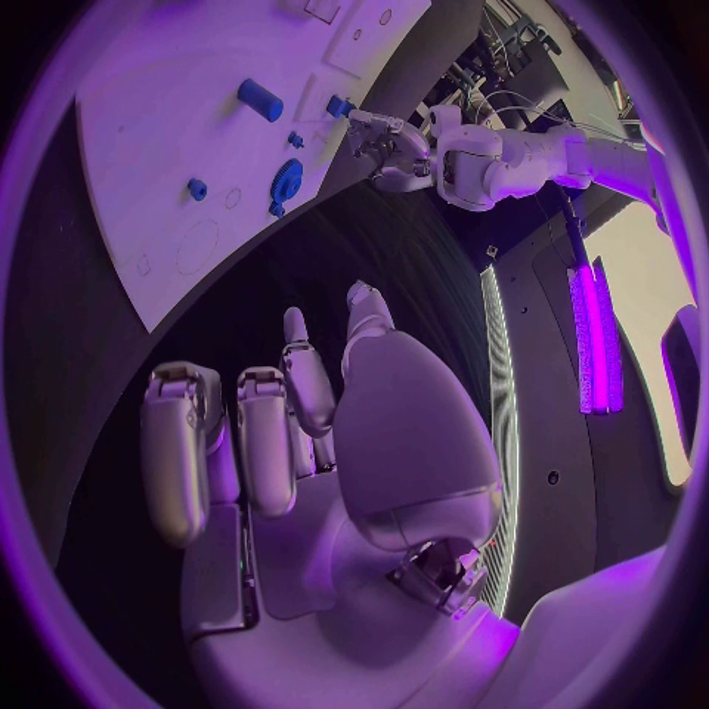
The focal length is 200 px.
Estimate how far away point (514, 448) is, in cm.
104.1
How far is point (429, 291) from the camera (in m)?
1.188
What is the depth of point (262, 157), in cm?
18.0
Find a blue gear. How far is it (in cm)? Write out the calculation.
Pixel: (287, 183)
Edge pixels: (272, 213), (297, 161)
Apparent span = sqrt((297 - 272)^2 + (213 - 161)^2) = 58 px
Real span: about 7.7 cm
Depth = focal length * real span / apparent span = 200 * 7.7 / 58 = 26.6 cm
